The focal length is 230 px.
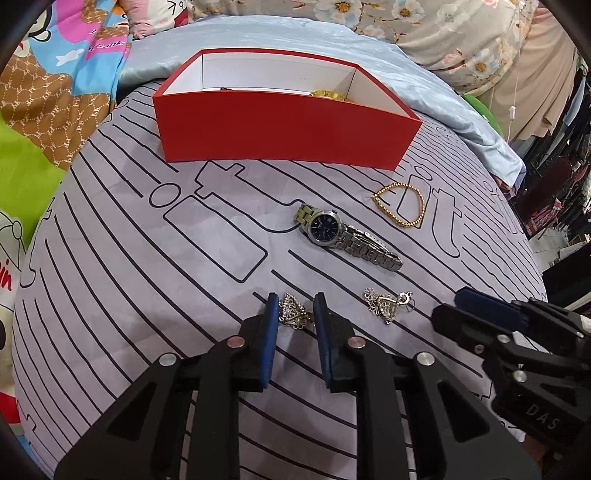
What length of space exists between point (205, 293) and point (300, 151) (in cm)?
13.7

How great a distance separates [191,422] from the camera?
0.08 meters

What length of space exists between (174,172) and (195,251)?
0.08 m

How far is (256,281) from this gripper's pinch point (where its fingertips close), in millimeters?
26

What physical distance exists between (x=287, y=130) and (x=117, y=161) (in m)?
0.16

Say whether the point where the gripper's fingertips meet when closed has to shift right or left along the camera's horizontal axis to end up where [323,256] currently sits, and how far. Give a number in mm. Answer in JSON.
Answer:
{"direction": "right", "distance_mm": 19}

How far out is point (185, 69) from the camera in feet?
0.55

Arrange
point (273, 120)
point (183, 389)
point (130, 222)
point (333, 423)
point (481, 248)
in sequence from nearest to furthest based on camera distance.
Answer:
point (183, 389) → point (333, 423) → point (130, 222) → point (273, 120) → point (481, 248)

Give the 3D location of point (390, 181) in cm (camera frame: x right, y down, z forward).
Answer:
(9.3, -5.8, 20.5)

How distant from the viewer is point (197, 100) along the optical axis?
0.13m

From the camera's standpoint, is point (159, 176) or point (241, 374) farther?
point (159, 176)

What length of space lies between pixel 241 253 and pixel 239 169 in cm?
7.7

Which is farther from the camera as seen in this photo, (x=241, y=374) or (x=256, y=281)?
(x=256, y=281)

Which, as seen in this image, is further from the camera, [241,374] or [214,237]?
[214,237]

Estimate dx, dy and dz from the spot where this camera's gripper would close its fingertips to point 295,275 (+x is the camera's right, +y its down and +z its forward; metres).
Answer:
(0.000, -0.013, 0.011)

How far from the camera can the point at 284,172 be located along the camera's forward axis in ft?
0.60

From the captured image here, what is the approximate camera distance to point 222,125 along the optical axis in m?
0.15

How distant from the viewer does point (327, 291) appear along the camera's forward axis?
5.48 inches

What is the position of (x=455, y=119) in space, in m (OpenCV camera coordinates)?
(0.368, -0.279, 0.372)

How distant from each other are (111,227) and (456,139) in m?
0.56

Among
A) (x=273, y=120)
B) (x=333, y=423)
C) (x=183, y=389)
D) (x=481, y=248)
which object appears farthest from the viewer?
(x=481, y=248)

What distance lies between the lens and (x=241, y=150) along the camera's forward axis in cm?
17.6

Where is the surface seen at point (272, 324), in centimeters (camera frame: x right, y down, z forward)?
(-1.0, 3.7, 9.5)

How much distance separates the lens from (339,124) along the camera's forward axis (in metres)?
0.16

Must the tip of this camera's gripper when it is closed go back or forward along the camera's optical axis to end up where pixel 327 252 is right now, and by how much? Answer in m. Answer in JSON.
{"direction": "forward", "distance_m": 0.024}

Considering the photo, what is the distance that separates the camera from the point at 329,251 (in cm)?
15.6

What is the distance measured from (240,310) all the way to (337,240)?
0.257 feet
